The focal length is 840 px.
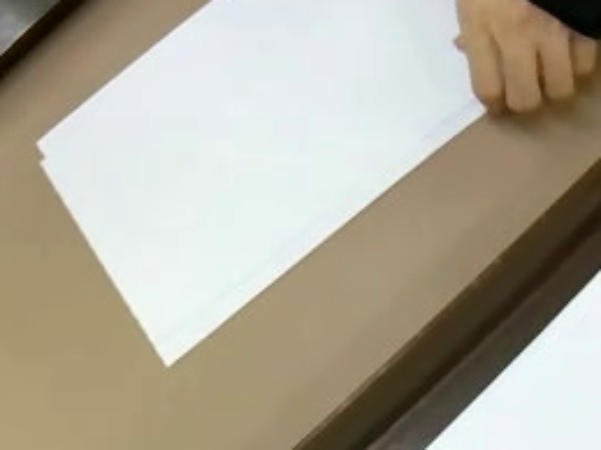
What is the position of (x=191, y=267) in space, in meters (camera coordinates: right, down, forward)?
(-0.068, 0.026, 0.521)

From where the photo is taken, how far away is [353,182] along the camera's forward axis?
510mm

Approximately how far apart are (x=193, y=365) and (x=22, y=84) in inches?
12.07

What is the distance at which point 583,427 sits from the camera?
39.9cm

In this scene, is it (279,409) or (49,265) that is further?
(49,265)

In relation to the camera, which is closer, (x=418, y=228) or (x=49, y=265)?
(x=418, y=228)

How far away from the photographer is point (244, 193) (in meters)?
0.53

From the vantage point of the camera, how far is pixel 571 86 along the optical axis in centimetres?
46.4

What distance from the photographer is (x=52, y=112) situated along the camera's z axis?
62.7 centimetres

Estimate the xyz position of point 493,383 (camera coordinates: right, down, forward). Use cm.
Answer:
(10.1, 8.1, 42.3)

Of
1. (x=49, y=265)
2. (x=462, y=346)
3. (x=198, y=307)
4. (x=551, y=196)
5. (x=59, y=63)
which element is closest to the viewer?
(x=462, y=346)

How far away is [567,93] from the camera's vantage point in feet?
1.53

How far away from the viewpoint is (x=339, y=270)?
1.595ft

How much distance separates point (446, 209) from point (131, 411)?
0.22 m

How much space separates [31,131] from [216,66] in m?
0.16

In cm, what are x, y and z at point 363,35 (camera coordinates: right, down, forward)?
(4.2, -12.9, 55.9)

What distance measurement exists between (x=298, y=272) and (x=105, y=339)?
132mm

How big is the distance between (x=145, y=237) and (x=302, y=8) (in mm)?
198

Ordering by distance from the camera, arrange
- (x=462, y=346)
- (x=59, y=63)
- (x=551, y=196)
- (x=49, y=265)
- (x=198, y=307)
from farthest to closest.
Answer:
(x=59, y=63) → (x=49, y=265) → (x=198, y=307) → (x=551, y=196) → (x=462, y=346)

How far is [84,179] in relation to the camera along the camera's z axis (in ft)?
1.92

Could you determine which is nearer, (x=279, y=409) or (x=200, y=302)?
(x=279, y=409)

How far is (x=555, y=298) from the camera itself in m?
0.43

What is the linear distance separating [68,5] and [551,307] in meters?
0.46
